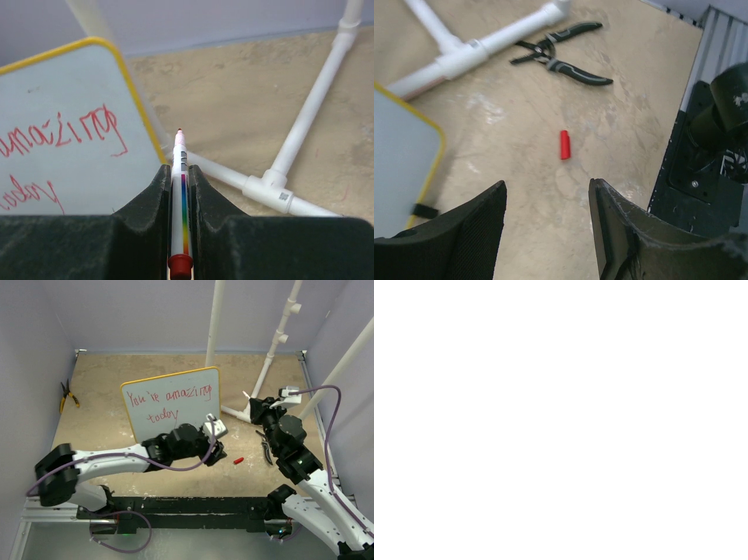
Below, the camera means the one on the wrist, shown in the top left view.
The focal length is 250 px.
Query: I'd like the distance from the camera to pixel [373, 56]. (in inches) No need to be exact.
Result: about 19 in
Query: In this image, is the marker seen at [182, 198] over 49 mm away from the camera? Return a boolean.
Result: true
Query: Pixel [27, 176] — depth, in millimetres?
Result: about 335 mm
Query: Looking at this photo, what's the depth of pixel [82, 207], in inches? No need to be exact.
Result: about 14 in
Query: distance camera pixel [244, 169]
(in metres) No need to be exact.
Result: about 0.42 m
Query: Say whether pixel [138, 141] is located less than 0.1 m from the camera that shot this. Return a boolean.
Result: false
